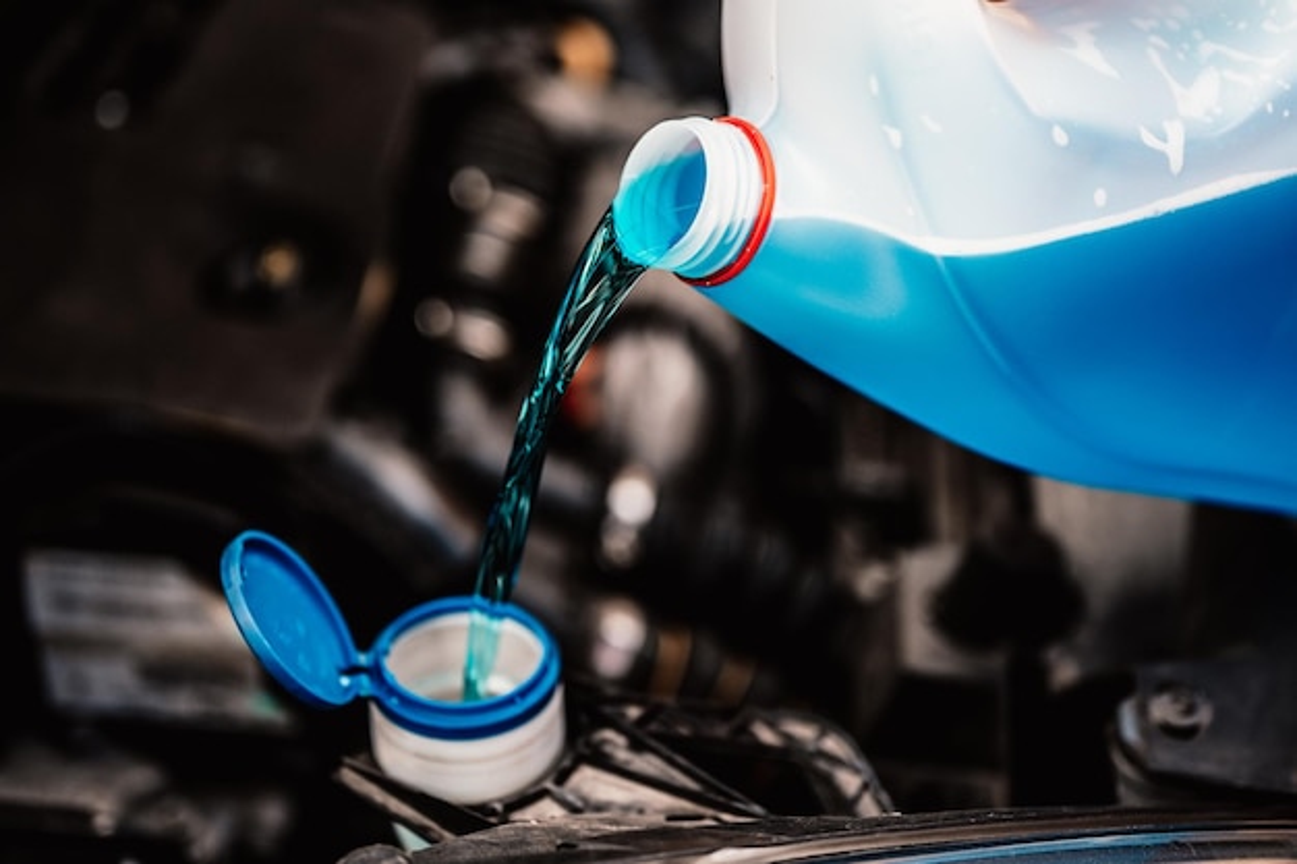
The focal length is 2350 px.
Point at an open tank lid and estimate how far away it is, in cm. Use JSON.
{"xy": [291, 620], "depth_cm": 59.7}
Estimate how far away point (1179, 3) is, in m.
0.63
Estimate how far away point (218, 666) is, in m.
0.80
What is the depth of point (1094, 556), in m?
0.77
